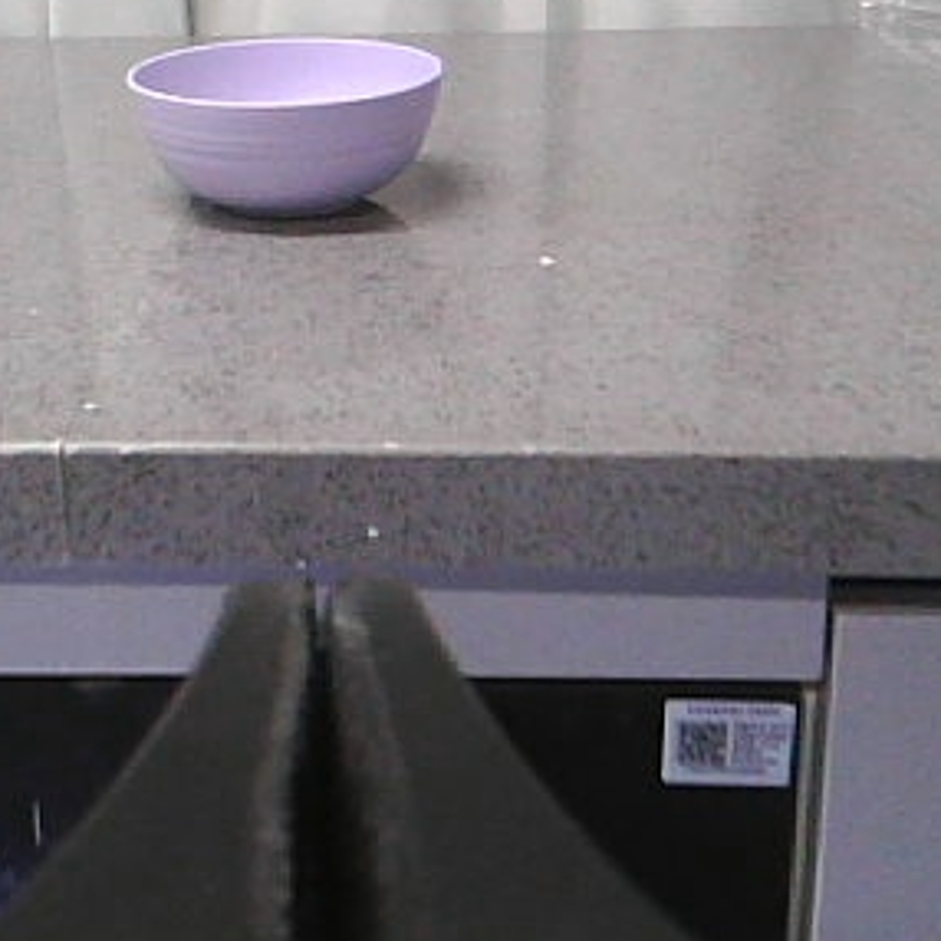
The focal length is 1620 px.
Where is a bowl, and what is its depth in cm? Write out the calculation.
Position in the image: (278, 129)
Endpoints: (146, 126), (426, 126)
Size in pixels = 426 - 146 = 280 px
Actual size ~ 11.2 cm
Distance from the camera = focal length * actual size / size in pixels = 1620 * 11.2 / 280 = 64.8 cm
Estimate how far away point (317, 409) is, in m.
0.49
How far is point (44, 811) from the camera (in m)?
0.52
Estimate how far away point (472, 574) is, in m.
0.49
